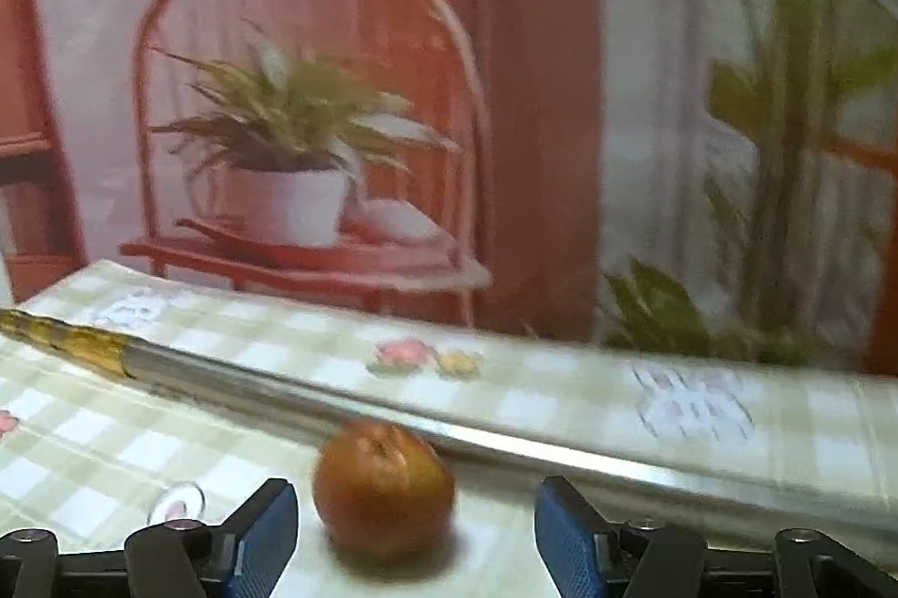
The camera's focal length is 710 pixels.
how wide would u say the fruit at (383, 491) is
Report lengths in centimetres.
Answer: Best guess: 6.5 cm.
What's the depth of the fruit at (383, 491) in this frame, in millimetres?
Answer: About 299 mm.
